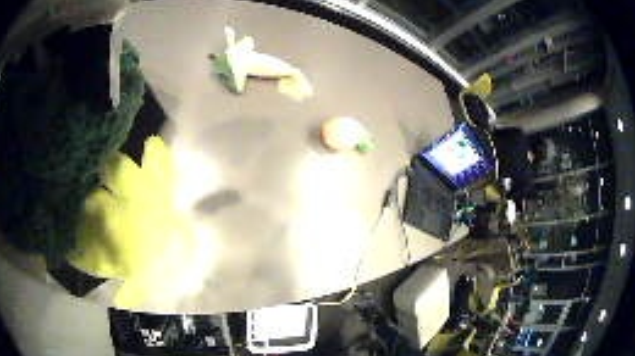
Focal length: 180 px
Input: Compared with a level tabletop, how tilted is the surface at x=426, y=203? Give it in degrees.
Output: 0°
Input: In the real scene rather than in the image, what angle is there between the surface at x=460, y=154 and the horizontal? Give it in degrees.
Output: 68°
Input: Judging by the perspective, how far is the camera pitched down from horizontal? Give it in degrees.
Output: 62°
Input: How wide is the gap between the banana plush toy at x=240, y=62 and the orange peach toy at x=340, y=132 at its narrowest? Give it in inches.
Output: 4.0 in
